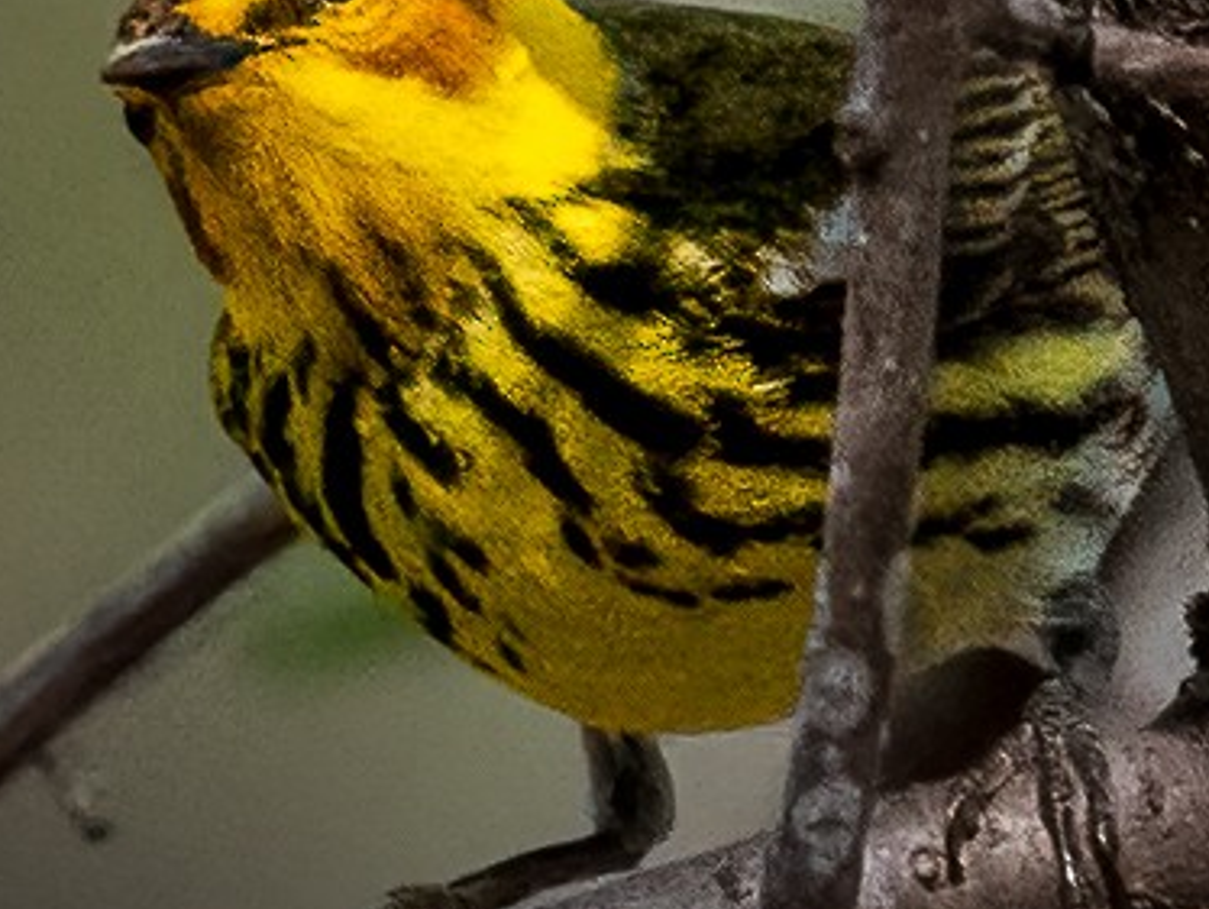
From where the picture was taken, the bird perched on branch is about 31 cm away.
